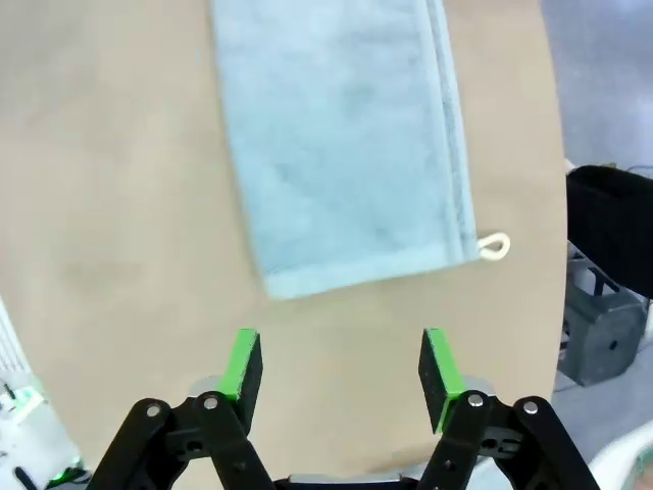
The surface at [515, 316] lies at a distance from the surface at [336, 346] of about 0.169 metres.
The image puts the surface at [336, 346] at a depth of 0.316 metres.
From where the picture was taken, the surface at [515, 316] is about 0.311 metres away.
